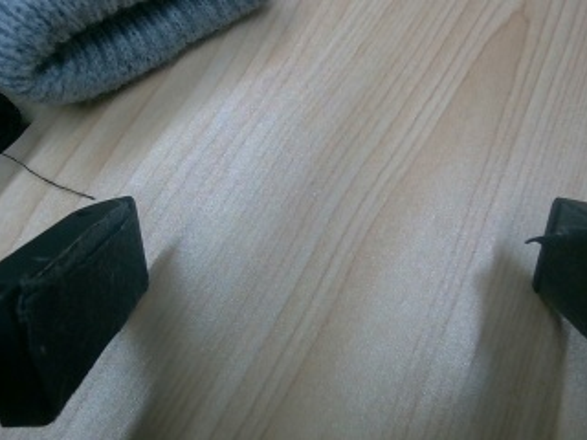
> Range to the surface at (584, 87)?
115 millimetres
> depth from camera for the surface at (156, 72)
121 millimetres
> Camera-to-surface at (145, 114) range?
116 millimetres
> Does the surface at (186, 61) lie beyond 200 millimetres of the camera?
no
> How much distance separates the camera from the surface at (578, 125)?
110 millimetres
> Could you tell me how far apart the surface at (578, 125) and the surface at (507, 98) really are?
21 millimetres
> More than 200 millimetres between the camera and the surface at (507, 98)?
no
